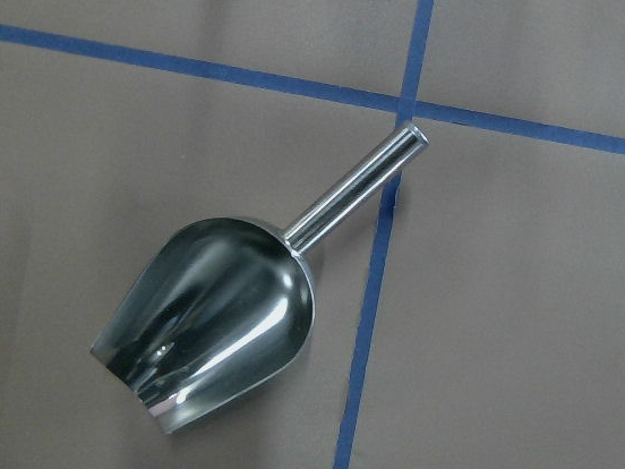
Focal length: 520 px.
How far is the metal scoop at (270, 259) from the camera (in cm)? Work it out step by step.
Real size: about 22.9 cm
Endpoints: (135, 395), (410, 121)
Size in pixels = sqrt((410 - 135)^2 + (395 - 121)^2) = 388 px
Depth = focal length * real size / size in pixels = 520 * 22.9 / 388 = 30.7 cm
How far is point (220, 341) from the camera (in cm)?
30.6
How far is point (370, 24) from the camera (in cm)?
32.9
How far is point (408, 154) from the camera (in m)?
0.277
